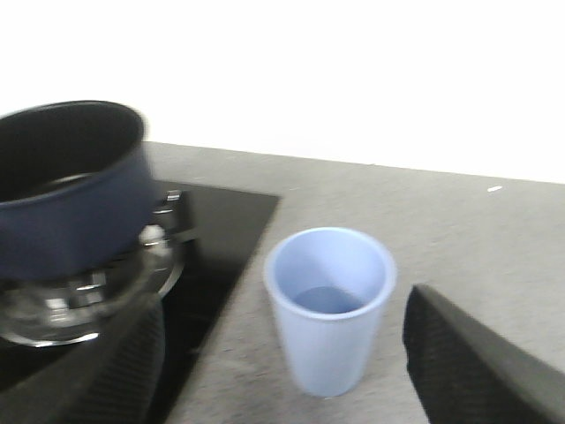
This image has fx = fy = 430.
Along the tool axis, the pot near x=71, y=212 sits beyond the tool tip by 20 centimetres.
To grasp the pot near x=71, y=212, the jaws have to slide left.
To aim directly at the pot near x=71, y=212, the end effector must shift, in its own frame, down.
